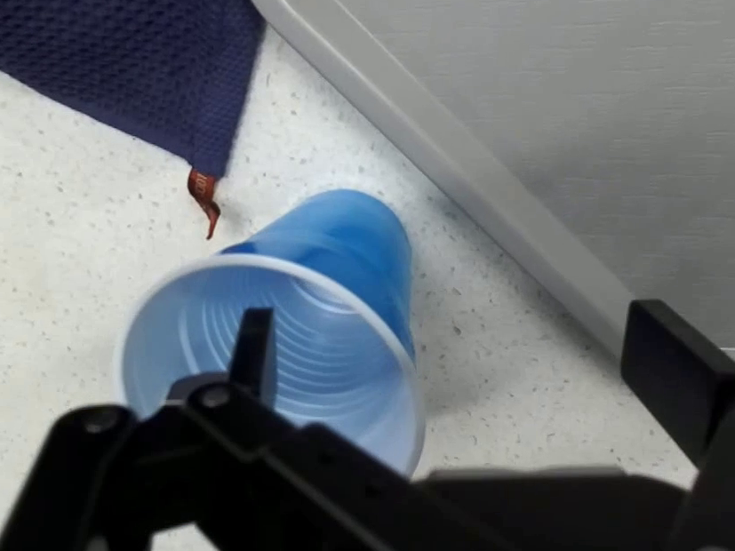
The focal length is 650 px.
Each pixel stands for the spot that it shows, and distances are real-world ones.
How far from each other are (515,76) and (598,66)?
29mm

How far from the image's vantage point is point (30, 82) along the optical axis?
0.877 feet

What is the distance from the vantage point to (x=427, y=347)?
304 mm

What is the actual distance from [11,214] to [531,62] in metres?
0.252

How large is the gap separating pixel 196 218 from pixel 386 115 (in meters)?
0.107

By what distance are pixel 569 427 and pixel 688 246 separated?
0.100 meters

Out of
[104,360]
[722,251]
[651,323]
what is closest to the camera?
[651,323]

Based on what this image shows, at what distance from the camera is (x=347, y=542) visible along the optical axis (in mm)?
79

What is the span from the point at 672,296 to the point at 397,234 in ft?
0.373

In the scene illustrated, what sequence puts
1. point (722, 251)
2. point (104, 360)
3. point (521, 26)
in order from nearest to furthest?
point (521, 26) → point (722, 251) → point (104, 360)

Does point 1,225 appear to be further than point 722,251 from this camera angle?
Yes

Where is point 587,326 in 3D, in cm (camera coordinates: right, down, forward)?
(8.7, 2.0, 26.5)

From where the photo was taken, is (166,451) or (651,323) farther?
(651,323)

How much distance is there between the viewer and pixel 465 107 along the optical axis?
25.1 cm

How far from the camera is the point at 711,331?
274mm

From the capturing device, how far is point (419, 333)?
30.2cm

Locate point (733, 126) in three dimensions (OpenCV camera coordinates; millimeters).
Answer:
(130, -53, 239)

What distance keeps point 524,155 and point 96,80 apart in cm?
18.0

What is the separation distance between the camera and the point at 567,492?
9.3 centimetres

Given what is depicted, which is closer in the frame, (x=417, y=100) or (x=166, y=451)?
(x=166, y=451)

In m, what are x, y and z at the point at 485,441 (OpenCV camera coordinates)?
(0.057, 0.080, 0.321)

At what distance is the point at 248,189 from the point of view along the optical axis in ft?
0.935

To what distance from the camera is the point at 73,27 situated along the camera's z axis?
0.243 meters
